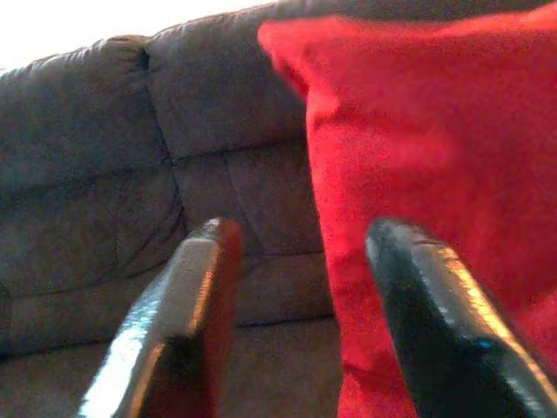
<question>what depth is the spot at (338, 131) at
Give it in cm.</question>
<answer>Maybe 24.6 centimeters.</answer>
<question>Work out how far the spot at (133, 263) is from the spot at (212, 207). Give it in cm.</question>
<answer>18.6 centimeters</answer>
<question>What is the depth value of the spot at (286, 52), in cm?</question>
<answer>Depth: 25.6 centimeters.</answer>
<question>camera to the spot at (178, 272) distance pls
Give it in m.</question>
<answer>That's 0.069 meters.</answer>
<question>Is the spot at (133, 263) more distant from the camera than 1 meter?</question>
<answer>no</answer>
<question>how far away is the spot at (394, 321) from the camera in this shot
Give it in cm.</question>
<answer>Approximately 8.2 centimeters.</answer>
